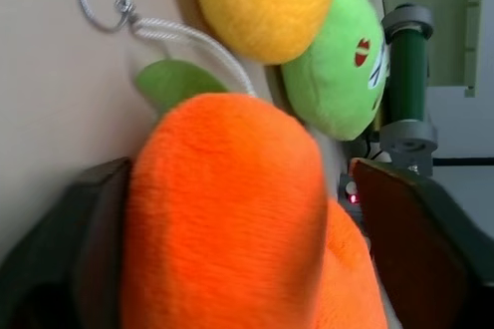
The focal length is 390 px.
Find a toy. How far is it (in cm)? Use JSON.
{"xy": [335, 83], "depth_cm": 18.6}
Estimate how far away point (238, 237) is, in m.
0.08
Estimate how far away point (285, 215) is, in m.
0.09
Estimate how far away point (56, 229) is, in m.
0.07
